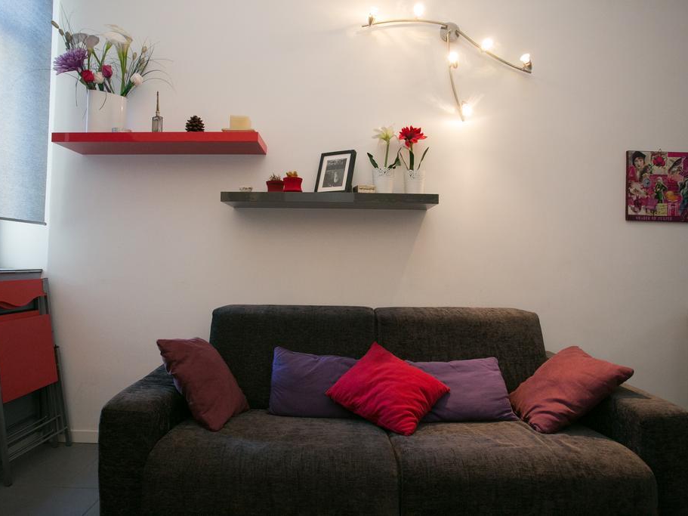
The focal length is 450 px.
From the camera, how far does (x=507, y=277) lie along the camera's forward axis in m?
2.61

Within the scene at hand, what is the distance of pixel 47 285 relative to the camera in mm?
2544

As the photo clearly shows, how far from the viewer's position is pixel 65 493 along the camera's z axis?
1.96 m

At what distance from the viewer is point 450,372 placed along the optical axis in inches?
83.1

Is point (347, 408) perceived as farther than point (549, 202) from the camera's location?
No

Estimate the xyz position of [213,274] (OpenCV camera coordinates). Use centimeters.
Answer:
(-76, 10, 258)

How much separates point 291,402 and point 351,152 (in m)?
1.34

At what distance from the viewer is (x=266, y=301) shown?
2574mm

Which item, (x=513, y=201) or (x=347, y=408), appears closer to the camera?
(x=347, y=408)

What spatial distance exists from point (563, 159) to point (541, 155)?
127mm

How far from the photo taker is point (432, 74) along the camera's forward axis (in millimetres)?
2626

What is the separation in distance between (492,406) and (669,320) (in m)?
1.39

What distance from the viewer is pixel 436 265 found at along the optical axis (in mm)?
2603

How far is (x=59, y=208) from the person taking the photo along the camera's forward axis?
258cm

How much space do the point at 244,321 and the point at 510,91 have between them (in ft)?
6.52

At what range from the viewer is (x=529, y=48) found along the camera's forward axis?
264 cm

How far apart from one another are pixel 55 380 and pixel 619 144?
345 cm

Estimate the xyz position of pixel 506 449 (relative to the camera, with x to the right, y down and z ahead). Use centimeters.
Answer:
(58, 68, 162)

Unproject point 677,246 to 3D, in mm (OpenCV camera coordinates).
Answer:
(1895, -65, 2622)

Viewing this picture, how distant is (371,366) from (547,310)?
121 cm
